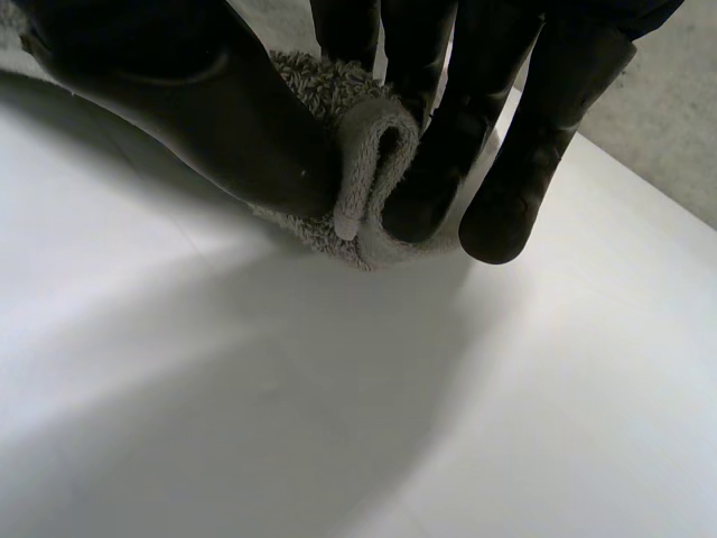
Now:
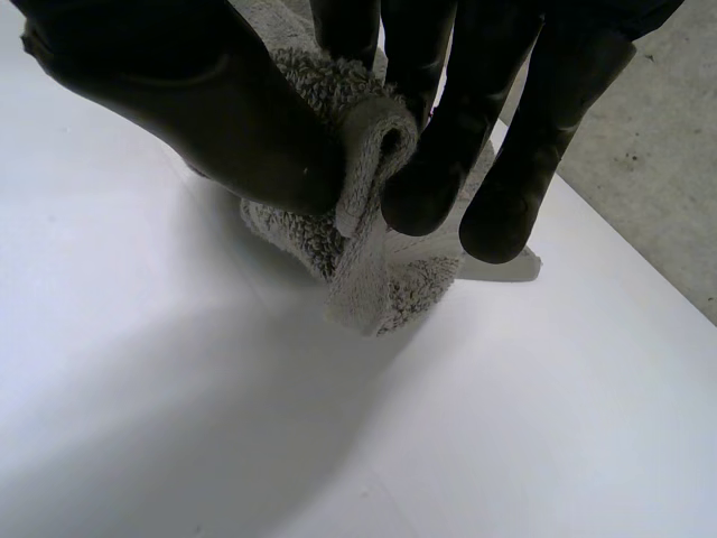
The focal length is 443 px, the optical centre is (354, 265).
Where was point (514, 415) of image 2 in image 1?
[505, 308]
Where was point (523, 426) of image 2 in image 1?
[518, 320]
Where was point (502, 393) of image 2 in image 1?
[487, 285]
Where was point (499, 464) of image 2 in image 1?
[486, 360]
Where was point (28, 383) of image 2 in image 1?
out of view
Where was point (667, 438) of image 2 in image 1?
[703, 342]
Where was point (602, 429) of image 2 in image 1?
[621, 328]
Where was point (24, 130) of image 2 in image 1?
out of view
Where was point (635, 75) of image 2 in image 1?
out of view
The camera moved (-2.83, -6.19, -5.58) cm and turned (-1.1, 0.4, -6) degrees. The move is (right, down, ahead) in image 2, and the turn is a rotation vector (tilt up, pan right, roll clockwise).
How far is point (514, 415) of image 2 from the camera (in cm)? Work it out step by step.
Match in image 1: (505, 308)
Lens distortion: small
With the camera's turn undone = (505, 308) rotated by (1.1, -0.4, 6) degrees = (496, 315)
Shift in y = 315 - 415 = -100 px
Pixels from centre = 315 - 265 = 50 px
Depth = (focal length * move down - pixels from centre * move ahead) / shift = (443 * (-6.19) - 50 * (-5.58)) / (-100) = (-2742.17 - (-279)) / (-100) = -2463.17 / (-100) = 24.6 cm
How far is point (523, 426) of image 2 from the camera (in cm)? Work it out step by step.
Match in image 1: (518, 320)
Lens distortion: small
With the camera's turn undone = (518, 320) rotated by (1.1, -0.4, 6) degrees = (508, 328)
Shift in y = 328 - 426 = -98 px
Pixels from centre = 328 - 265 = 63 px
Depth = (focal length * move down - pixels from centre * move ahead) / shift = (443 * (-6.19) - 63 * (-5.58)) / (-98) = (-2742.17 - (-351.54)) / (-98) = -2390.63 / (-98) = 24.4 cm
